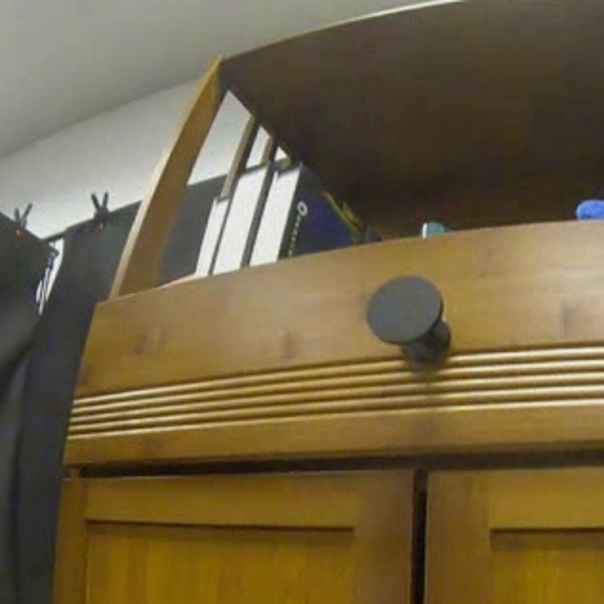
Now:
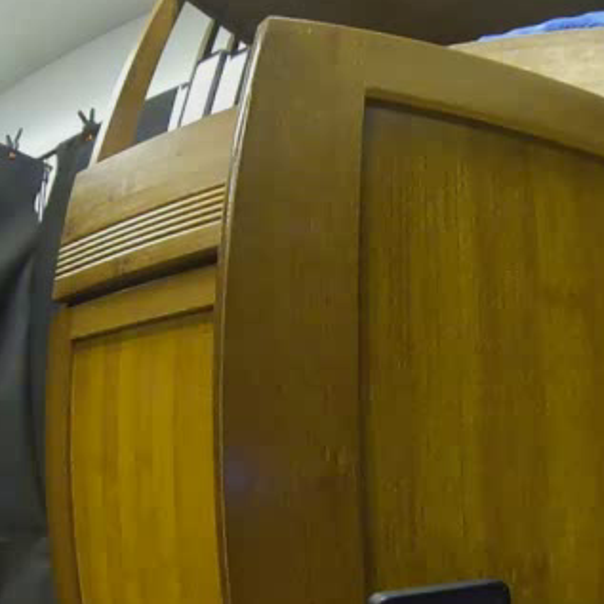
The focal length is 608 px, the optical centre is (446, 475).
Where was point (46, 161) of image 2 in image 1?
[52, 244]
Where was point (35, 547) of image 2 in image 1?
out of view
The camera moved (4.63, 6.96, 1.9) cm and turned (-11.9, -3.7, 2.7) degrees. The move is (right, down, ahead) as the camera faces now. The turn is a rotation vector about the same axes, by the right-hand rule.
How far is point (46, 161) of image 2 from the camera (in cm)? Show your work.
Same point in image 1: (52, 244)
Lens distortion: too large to triangulate
Depth ≈ 97.0 cm
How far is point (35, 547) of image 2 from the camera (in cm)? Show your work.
Same point in image 1: out of view, so can't triangulate
Depth ≈ 93.5 cm
